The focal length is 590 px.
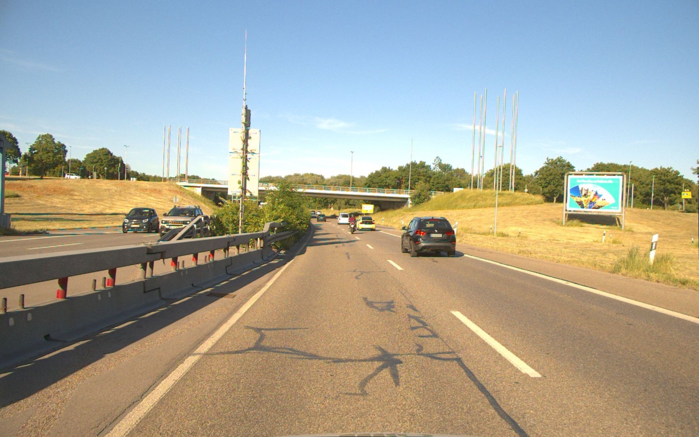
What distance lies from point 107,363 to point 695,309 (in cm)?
916

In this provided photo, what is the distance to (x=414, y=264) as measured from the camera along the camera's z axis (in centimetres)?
1903

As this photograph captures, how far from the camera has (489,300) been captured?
11.0m

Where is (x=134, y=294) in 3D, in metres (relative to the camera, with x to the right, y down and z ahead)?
(-3.28, 1.13, 8.77)

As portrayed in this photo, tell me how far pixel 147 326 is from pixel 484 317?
4968mm

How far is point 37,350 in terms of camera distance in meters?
5.99

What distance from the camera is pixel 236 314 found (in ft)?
30.0

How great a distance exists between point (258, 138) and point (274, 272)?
36.4 ft

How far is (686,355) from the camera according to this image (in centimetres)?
661

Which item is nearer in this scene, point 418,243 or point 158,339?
point 158,339

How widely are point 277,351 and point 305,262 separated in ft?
42.0

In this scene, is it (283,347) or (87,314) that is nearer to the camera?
(283,347)

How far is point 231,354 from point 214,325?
6.49ft

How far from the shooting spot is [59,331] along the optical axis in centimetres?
666

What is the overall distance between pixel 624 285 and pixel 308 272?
25.8 feet

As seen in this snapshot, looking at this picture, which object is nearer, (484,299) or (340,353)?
(340,353)

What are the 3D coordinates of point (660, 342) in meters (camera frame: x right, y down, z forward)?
(3.75, 1.50, 7.22)

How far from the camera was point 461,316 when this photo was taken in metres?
9.12

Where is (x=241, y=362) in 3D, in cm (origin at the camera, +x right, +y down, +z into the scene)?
(-120, 149, 620)

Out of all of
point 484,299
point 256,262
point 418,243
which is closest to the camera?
point 484,299

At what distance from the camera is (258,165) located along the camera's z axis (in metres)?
25.5

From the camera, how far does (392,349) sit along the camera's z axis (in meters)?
6.73

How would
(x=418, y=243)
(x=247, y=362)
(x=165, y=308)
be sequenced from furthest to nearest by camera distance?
(x=418, y=243) → (x=165, y=308) → (x=247, y=362)
